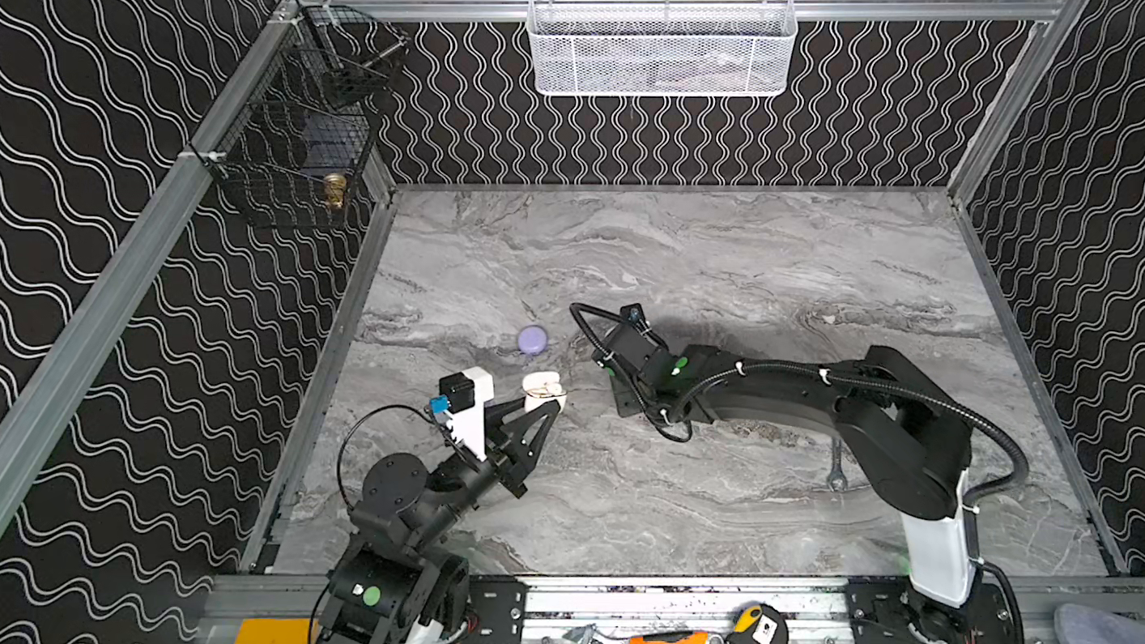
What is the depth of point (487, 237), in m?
1.149
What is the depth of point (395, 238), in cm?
115.3
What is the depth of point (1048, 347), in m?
0.995
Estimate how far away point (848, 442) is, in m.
0.500
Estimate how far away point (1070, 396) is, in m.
0.936
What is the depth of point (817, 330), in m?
1.027
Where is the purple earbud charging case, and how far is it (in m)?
(533, 340), 1.004 m
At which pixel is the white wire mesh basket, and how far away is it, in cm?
(592, 44), 103.9 cm
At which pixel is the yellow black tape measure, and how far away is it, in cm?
(759, 632), 72.2 cm
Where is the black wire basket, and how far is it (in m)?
(296, 145), 0.956 m
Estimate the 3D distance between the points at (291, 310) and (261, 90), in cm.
34.6
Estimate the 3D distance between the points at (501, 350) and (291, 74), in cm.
55.2
